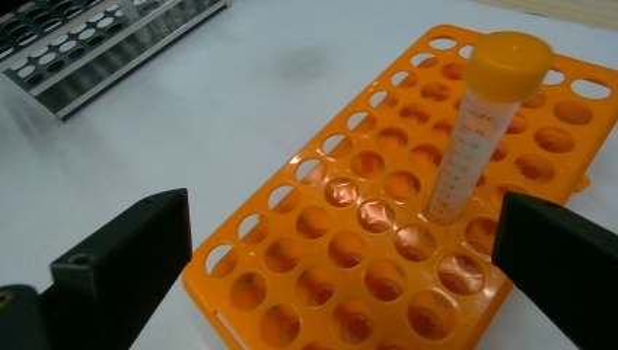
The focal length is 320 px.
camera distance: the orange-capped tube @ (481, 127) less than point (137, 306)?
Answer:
nope
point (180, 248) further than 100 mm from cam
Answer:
nope
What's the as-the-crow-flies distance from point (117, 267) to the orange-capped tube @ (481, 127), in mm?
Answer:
The distance is about 106 mm.
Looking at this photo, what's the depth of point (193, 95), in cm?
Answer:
31.5 cm, roughly.
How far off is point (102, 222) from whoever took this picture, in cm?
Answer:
About 24.9 cm from the camera.
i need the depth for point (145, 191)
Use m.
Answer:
0.258 m, roughly.
